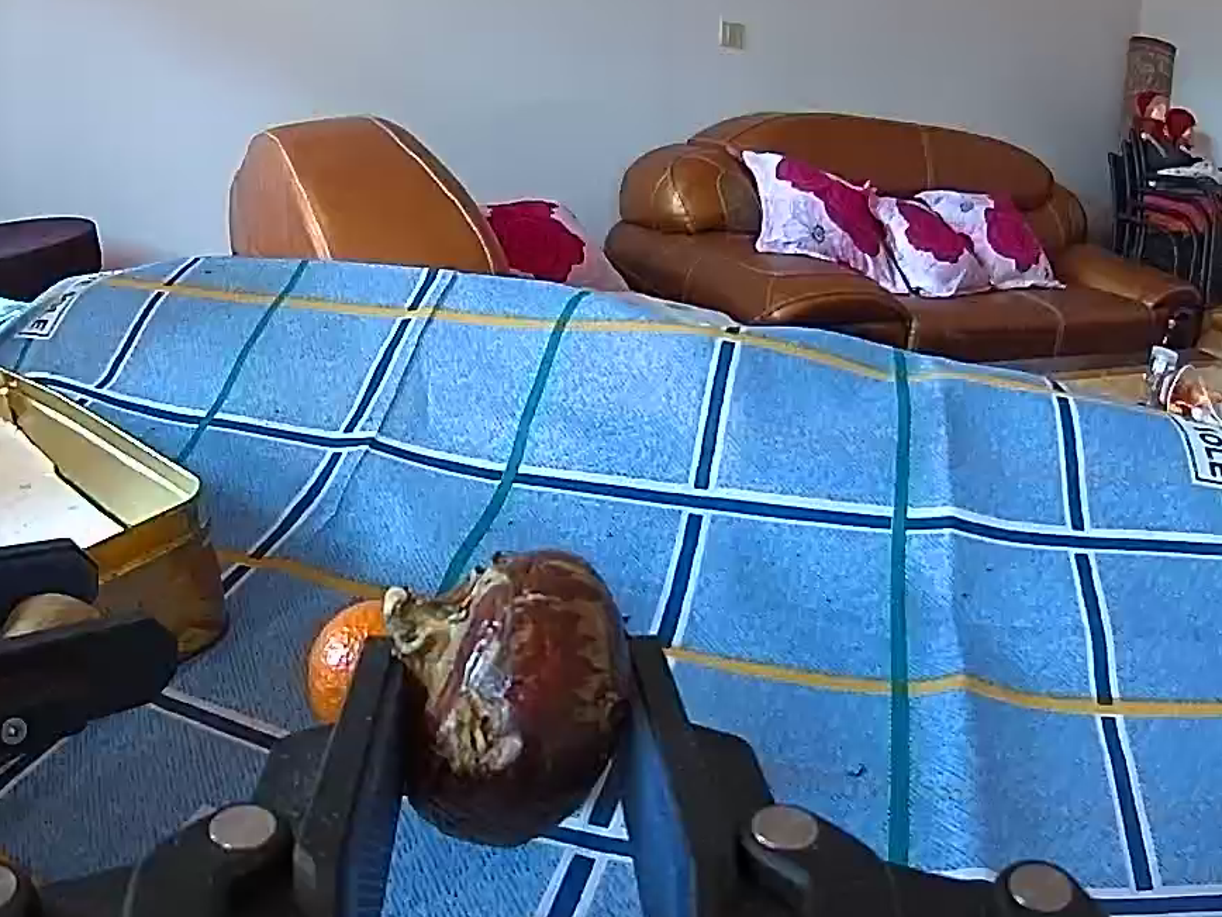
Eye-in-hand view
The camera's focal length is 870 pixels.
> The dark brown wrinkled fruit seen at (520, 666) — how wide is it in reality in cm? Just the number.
2.7
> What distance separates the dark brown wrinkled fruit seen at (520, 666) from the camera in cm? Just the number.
9.7
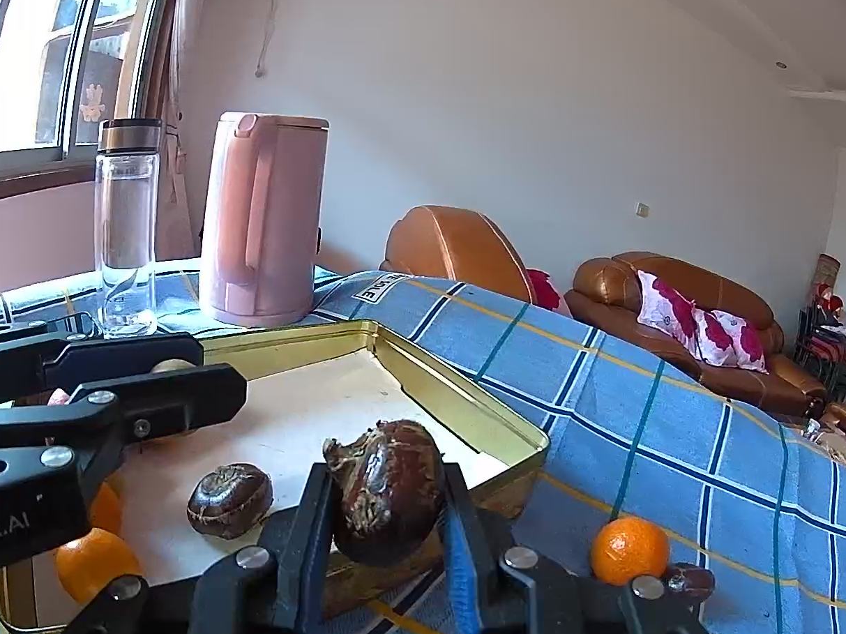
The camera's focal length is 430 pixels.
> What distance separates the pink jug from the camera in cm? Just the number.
36.2
